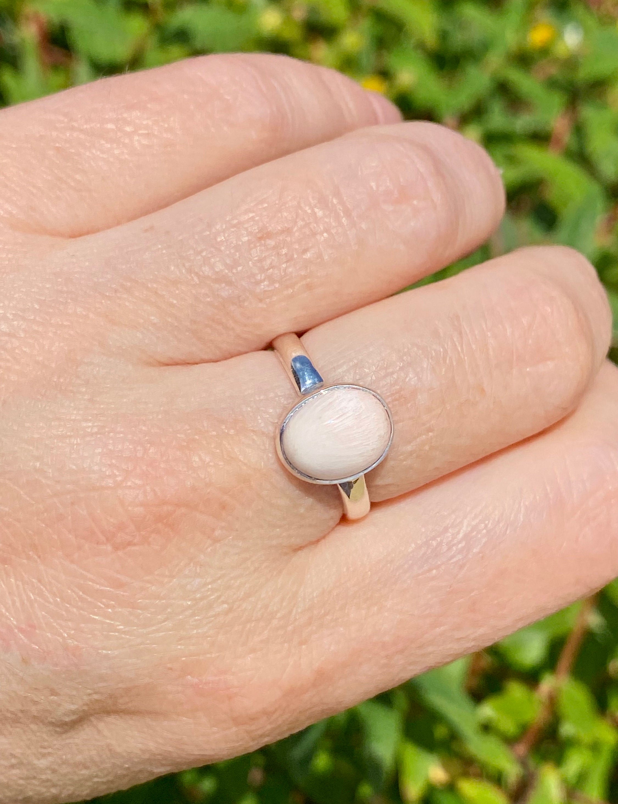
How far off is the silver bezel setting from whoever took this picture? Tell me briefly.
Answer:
0.105 m, roughly.
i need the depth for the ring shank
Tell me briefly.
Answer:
Looks like 0.107 m.
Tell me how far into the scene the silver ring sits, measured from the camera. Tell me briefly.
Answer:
Around 0.103 m.
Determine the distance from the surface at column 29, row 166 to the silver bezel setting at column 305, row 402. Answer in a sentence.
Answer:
I get 0.041 m.
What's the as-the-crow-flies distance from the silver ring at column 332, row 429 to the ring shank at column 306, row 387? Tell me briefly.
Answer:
Just about 0.006 m.
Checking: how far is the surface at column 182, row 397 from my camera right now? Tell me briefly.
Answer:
Somewhere near 0.109 m.
